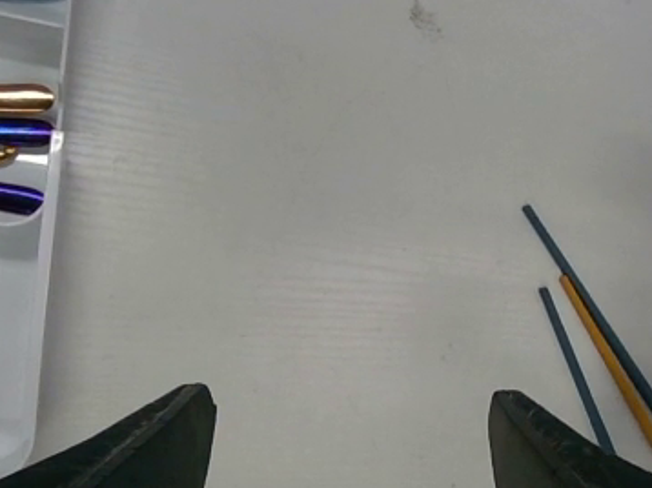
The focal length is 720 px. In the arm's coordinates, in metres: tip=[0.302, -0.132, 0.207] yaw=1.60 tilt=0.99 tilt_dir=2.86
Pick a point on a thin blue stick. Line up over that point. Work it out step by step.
Thin blue stick: pixel (643, 386)
Spot straight below the gripper: (194, 374)
Gap right in the picture ≈ 0.258 m
Gap up in the picture ≈ -0.011 m
Picture right, in the arm's axes = (cos(yaw), sin(yaw)) = (cos(1.60), sin(1.60)) = (-0.029, 1.000)
Picture up, in the arm's axes = (-sin(yaw), cos(yaw)) = (-1.000, -0.029)
Move = gap right × picture right + gap up × picture up = 0.258 × (-0.029, 1.000) + (-0.011) × (-1.000, -0.029) = (0.004, 0.258) m
New position = tip + move = (0.302, -0.132) + (0.004, 0.258) = (0.306, 0.126) m
Length of the move = √(0.004² + 0.258²) = 0.258 m
Already lined up (within 0.02 m)? 0.258 ≥ 0.02, so no
